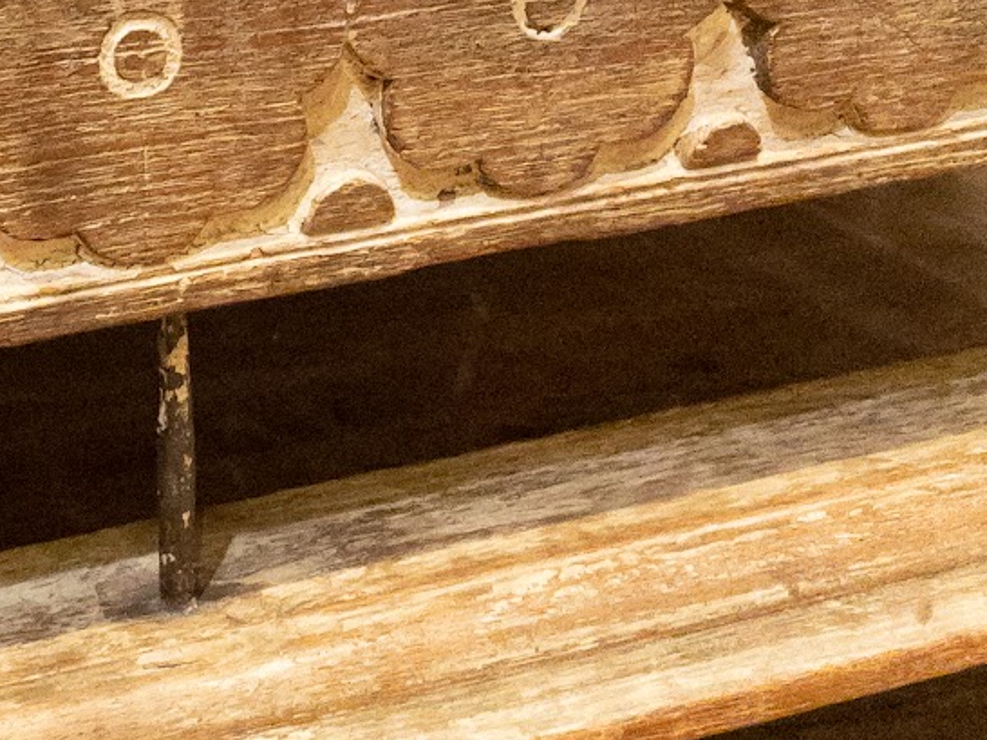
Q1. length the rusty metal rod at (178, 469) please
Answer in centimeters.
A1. ~6.2 cm

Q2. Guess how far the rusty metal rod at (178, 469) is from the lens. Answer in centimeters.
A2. ~73.8 cm

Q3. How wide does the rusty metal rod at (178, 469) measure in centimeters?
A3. ~0.8 cm

